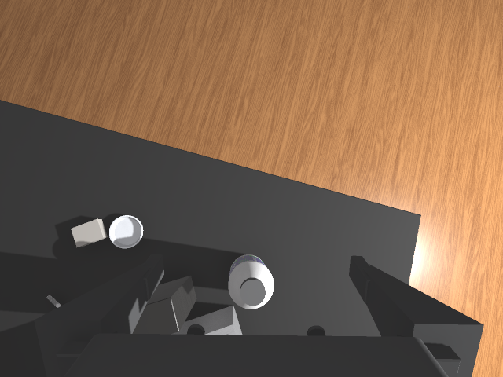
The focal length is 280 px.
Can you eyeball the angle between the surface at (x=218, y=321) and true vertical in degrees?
0 degrees.

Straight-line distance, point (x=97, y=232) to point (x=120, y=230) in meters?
0.03 m.

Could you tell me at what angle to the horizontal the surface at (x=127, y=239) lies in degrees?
0 degrees.

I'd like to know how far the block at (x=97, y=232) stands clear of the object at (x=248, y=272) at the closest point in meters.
0.21 m.

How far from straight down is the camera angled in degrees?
8 degrees.

